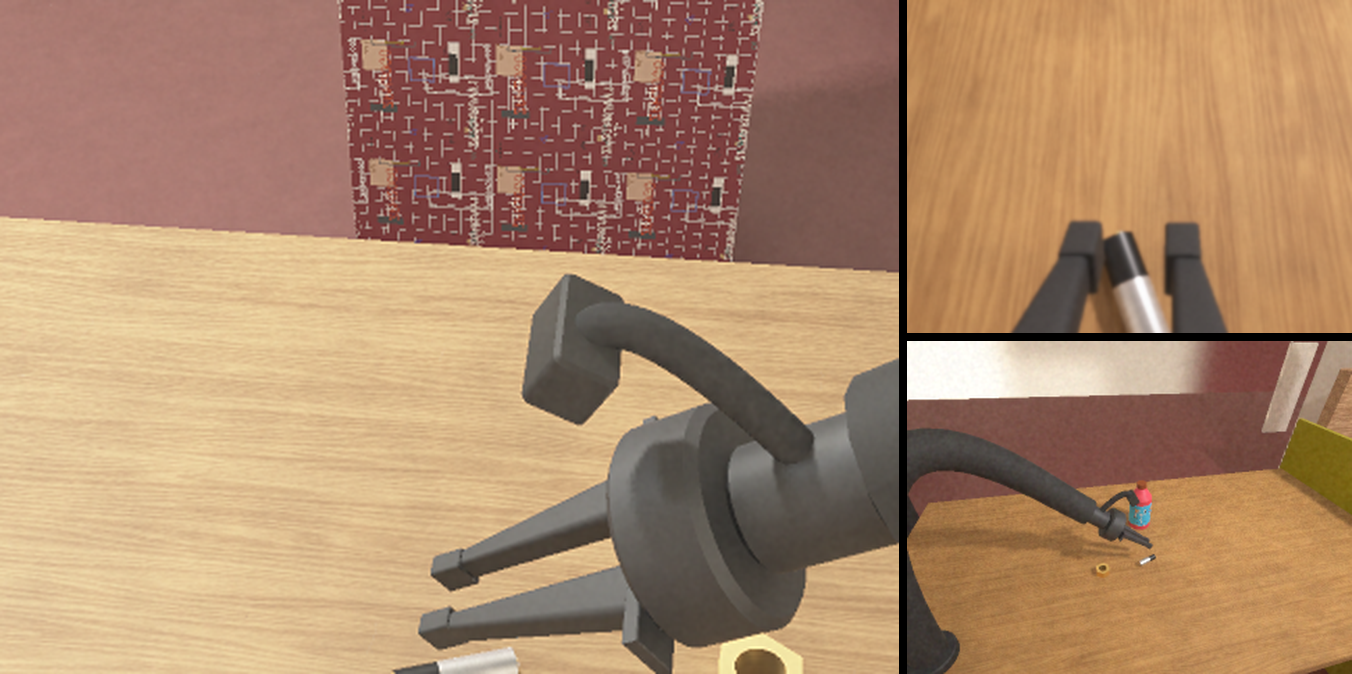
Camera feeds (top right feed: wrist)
Determine the distance from point 1081,205 to the battery at 1137,304. Answer: 1.9 inches
Which is closer to where the photo was taken from, point 1338,77 or the battery at 1137,304? Answer: the battery at 1137,304
Point 1298,225 or point 1210,44, farther from camera? Answer: point 1210,44
Give an estimate of the distance between point 1004,210 and point 1210,44. Answer: 5.2 inches
What's the z-distance of point 1004,210 from the camera? Answer: 7.6 inches
Out of point 1021,285 and point 1063,113, which is closer in? Answer: point 1021,285
i need the depth for point 1081,205 Answer: 7.8 inches
